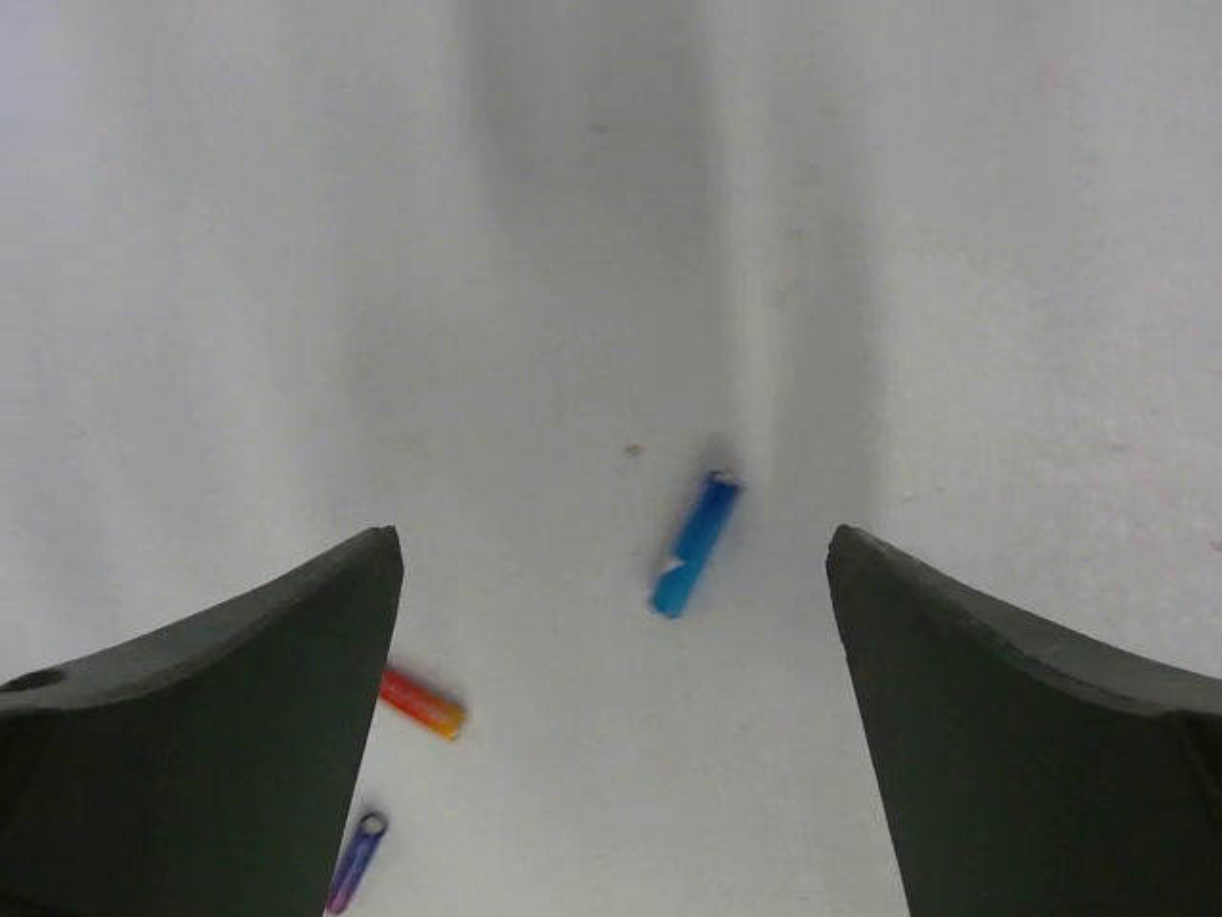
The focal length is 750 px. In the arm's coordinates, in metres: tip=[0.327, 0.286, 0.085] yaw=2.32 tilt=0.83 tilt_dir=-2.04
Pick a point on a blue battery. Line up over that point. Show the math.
Blue battery: at (684, 562)
Where the gripper would land: (692, 498)
Gap right in the picture ≈ -0.001 m
Gap up in the picture ≈ -0.017 m
Picture right, in the arm's axes = (cos(yaw), sin(yaw)) = (cos(2.32), sin(2.32)) = (-0.681, 0.732)
Picture up, in the arm's axes = (-sin(yaw), cos(yaw)) = (-0.732, -0.681)
Move = gap right × picture right + gap up × picture up = -0.001 × (-0.681, 0.732) + (-0.017) × (-0.732, -0.681) = (0.013, 0.011) m
Goal = tip + move = (0.327, 0.286) + (0.013, 0.011) = (0.340, 0.297) m
Distance to move = √(0.013² + 0.011²) = 0.017 m
Lined up to begin with (within 0.02 m)? 0.017 < 0.02, so yes
